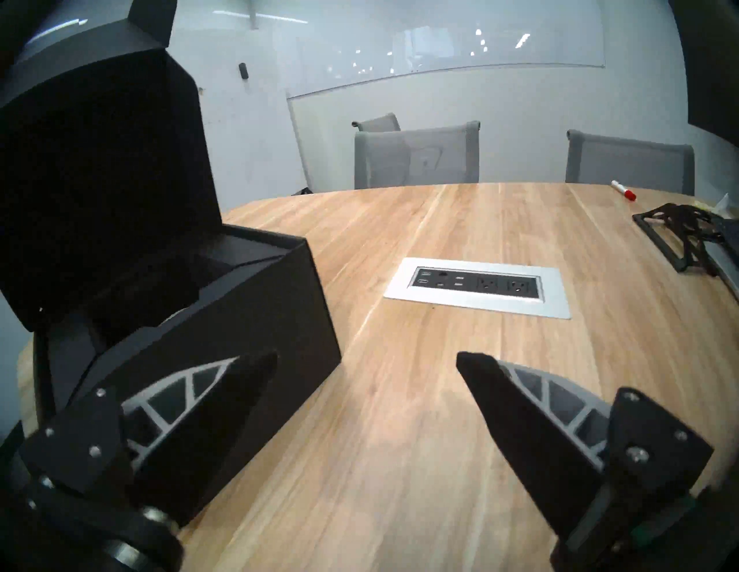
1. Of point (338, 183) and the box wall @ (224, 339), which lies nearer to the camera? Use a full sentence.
Checking point (338, 183) against the box wall @ (224, 339), the one with less depth is the box wall @ (224, 339).
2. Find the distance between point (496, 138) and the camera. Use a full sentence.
The camera depth at point (496, 138) is 215 cm.
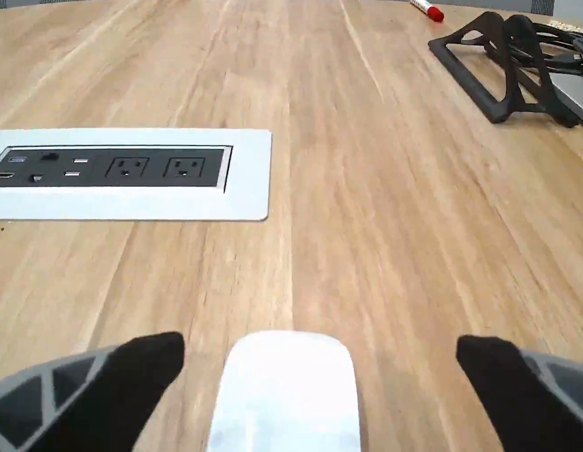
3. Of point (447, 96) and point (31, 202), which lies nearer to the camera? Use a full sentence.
Checking point (447, 96) against point (31, 202), the one with less depth is point (31, 202).
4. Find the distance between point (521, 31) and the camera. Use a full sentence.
The camera depth at point (521, 31) is 43 cm.
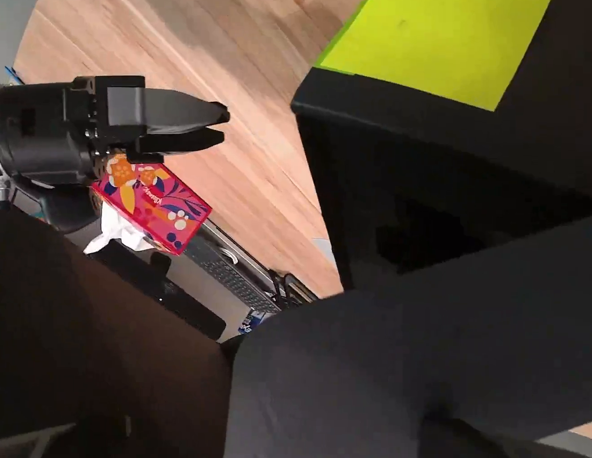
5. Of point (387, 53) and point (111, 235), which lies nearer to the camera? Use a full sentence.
Checking point (387, 53) against point (111, 235), the one with less depth is point (387, 53).
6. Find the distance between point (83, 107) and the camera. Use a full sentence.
The camera depth at point (83, 107) is 29 cm.
